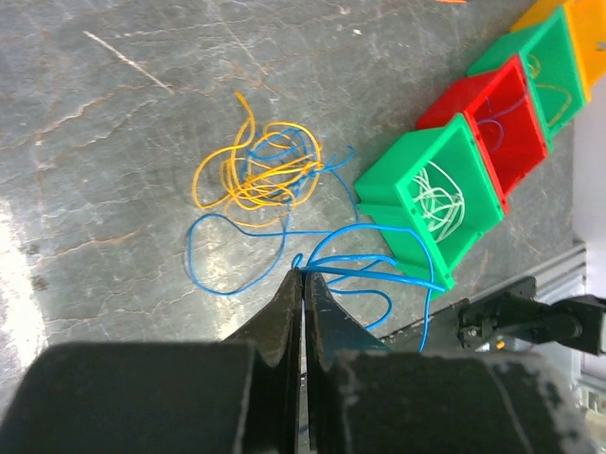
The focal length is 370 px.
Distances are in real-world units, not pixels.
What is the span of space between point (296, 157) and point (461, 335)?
36.3 cm

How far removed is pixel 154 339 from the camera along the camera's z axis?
0.310 m

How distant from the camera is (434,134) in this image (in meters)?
0.376

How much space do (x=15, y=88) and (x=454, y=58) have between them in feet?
1.526

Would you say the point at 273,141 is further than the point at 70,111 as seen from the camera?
Yes

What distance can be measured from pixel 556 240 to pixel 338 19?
0.568m

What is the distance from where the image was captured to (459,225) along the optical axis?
0.479 metres

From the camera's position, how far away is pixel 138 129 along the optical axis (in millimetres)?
289

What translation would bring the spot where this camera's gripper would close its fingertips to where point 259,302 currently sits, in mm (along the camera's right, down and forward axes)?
(-45, 53, 211)

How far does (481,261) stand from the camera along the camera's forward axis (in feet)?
1.810

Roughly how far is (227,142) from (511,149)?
38.4cm

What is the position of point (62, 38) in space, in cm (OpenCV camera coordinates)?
(-17.3, -13.3, 25.7)

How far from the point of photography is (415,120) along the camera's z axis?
44.9 centimetres

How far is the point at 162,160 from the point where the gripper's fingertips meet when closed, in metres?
0.205

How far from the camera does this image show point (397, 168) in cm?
36.5

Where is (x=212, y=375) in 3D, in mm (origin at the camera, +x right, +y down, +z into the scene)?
(-8, 13, 32)

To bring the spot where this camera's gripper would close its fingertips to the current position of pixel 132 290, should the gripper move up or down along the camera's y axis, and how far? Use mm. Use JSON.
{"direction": "down", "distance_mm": 31}

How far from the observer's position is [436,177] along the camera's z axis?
44.4cm

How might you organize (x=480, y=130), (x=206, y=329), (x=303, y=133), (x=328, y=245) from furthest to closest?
(x=480, y=130) → (x=328, y=245) → (x=303, y=133) → (x=206, y=329)

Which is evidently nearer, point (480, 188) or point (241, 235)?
point (241, 235)

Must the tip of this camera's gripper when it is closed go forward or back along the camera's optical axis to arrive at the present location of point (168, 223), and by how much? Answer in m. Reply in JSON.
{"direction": "forward", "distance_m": 0.158}

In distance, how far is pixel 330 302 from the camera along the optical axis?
0.348 feet

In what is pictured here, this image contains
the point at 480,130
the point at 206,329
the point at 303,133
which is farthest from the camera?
the point at 480,130

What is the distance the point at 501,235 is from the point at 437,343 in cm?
20.1

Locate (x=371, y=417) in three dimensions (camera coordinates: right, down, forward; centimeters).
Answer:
(0.5, 1.5, 3.0)

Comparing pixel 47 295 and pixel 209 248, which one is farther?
pixel 209 248

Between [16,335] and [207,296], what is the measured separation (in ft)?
0.452
